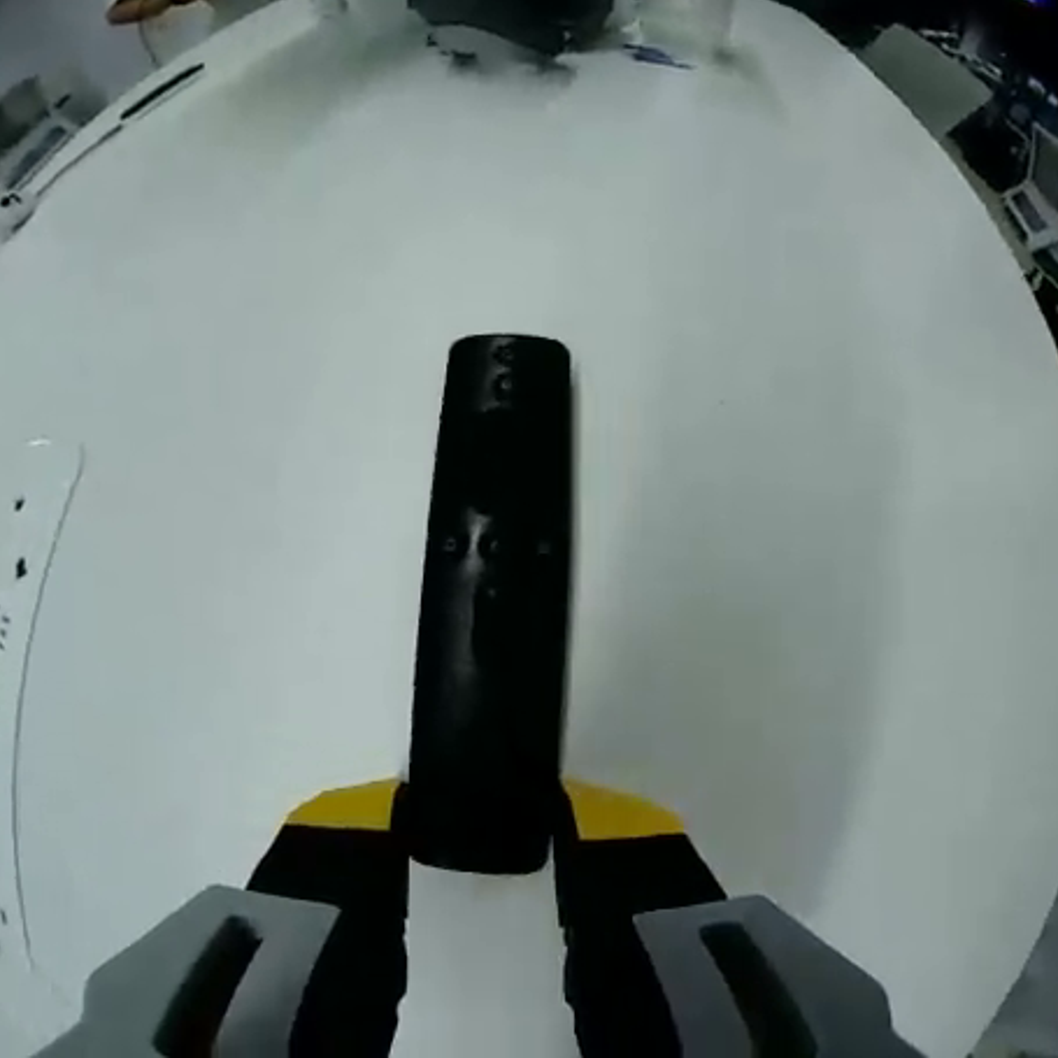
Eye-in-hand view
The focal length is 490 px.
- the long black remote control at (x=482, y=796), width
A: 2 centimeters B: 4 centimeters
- B
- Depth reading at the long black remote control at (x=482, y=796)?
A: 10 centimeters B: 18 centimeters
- A
